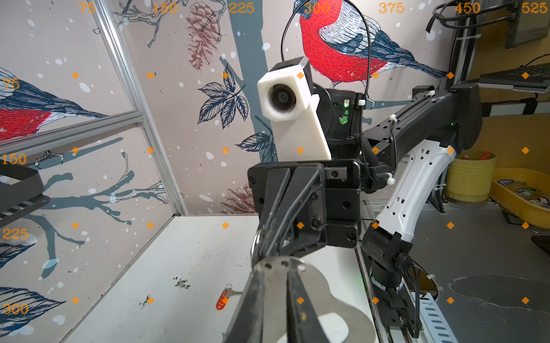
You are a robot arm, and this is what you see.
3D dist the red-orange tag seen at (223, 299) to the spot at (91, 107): 65 centimetres
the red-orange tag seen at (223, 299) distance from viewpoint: 49 centimetres
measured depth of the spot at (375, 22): 51 centimetres
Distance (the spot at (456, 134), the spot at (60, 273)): 94 centimetres
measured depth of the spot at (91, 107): 58 centimetres
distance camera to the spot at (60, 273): 50 centimetres
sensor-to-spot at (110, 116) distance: 60 centimetres
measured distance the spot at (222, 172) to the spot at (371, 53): 63 centimetres
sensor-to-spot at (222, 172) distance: 78 centimetres
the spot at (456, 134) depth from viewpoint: 35 centimetres
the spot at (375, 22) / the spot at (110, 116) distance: 81 centimetres
